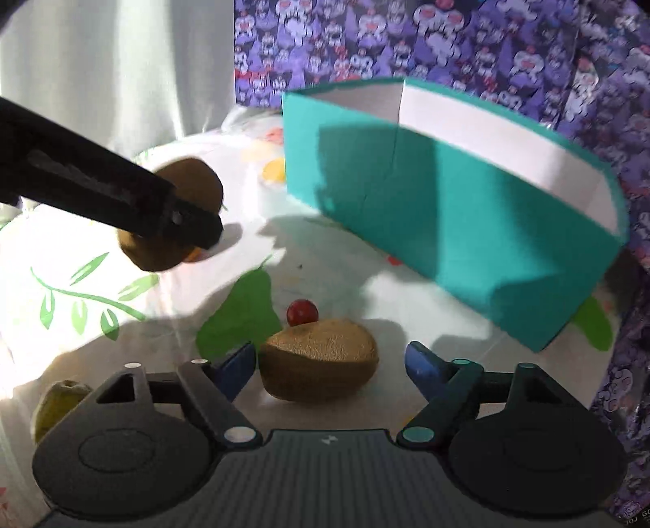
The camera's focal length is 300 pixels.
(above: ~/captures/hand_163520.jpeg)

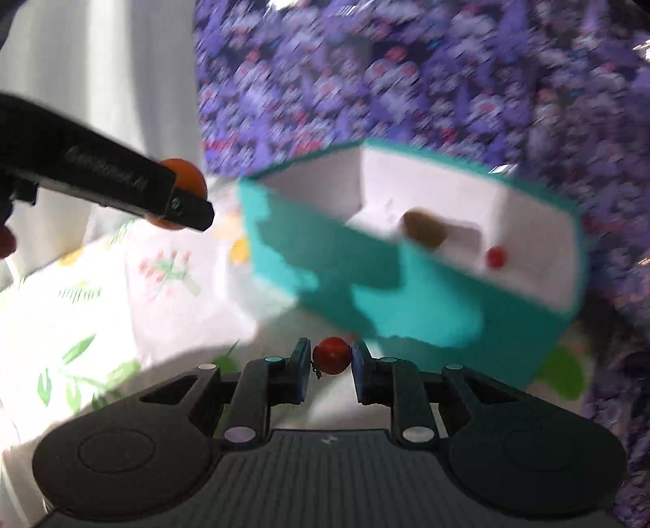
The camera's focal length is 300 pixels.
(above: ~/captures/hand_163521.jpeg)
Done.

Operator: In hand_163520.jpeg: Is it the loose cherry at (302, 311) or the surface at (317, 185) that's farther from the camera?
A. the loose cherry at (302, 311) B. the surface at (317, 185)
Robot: B
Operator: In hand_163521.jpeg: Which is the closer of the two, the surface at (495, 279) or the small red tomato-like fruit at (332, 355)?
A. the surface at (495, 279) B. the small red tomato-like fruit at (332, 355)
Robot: B
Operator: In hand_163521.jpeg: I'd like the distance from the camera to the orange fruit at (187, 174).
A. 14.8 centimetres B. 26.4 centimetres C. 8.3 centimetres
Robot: A
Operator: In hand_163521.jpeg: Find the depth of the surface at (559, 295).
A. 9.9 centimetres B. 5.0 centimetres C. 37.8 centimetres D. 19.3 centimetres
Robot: D
